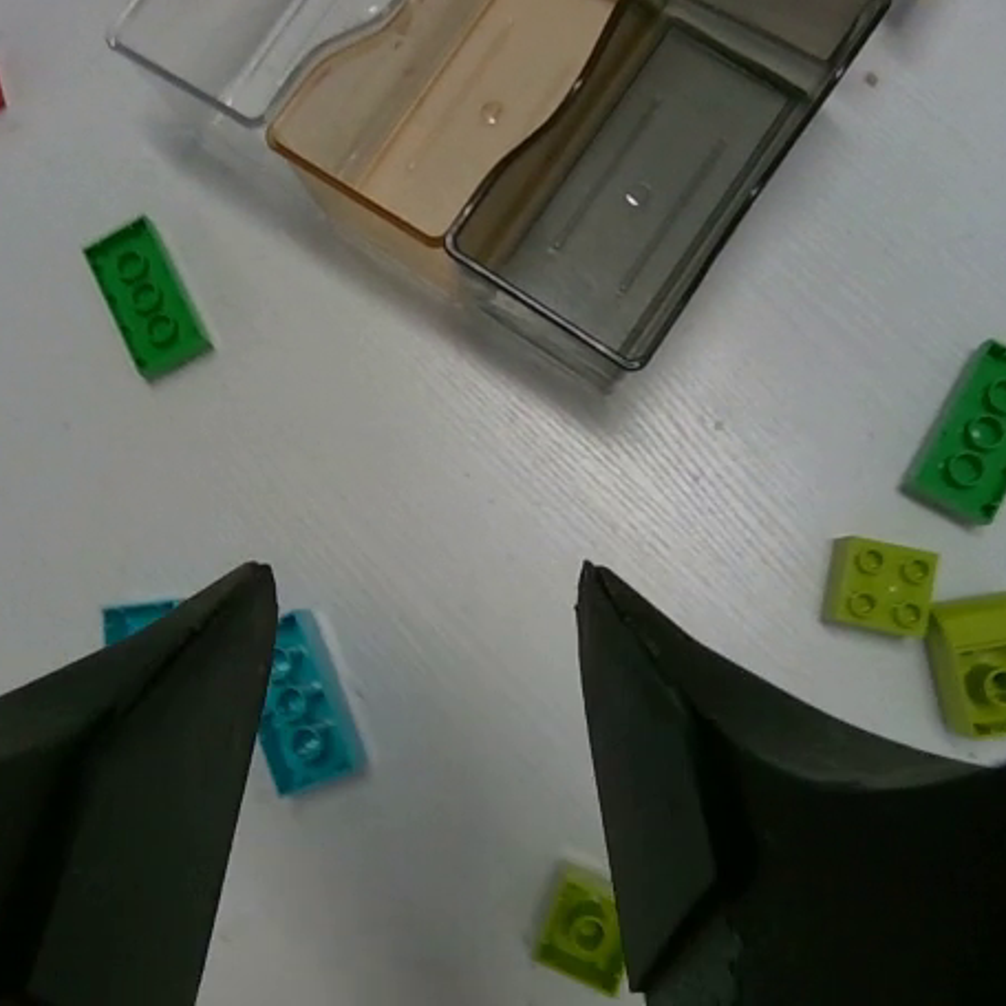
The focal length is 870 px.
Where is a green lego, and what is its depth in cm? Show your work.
Location: (135, 272)
Edges: (113, 314), (179, 283)
Span in the image = √((179 - 113)² + (314 - 283)²) = 73 px
Physical span ≈ 3.1 cm
Distance = focal length × physical span / span in the image = 870 × 3.1 / 73 = 36.9 cm
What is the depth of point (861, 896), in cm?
5.2
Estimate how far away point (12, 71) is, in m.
0.397
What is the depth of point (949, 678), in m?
0.305
